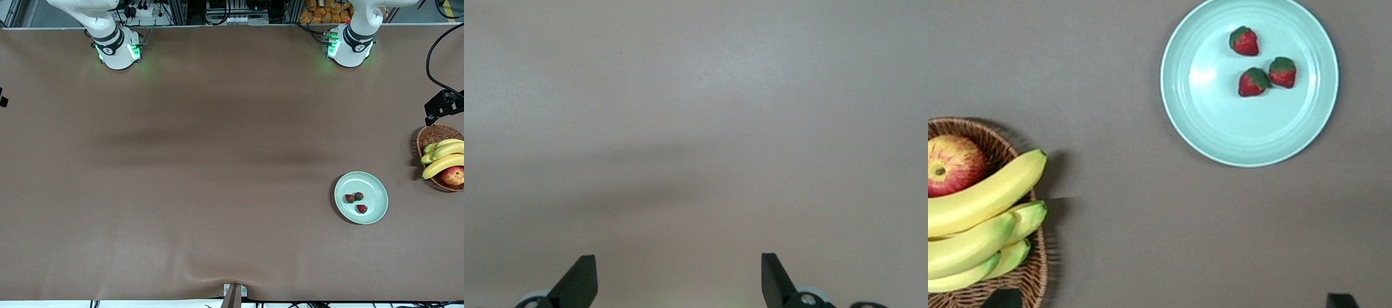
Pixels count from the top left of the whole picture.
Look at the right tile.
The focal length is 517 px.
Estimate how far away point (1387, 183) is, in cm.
59.6
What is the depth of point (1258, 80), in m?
0.57
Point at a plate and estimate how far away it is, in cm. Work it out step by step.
Location: (1217, 114)
Opposite edges: (1186, 15), (1313, 142)
Size in the image = √((1313 − 1186)² + (142 − 15)²) = 180 px
Real size ≈ 20.2 cm
Distance from the camera = focal length × real size ÷ size in the image = 517 × 20.2 ÷ 180 = 58.0 cm
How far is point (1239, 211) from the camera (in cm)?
61.1
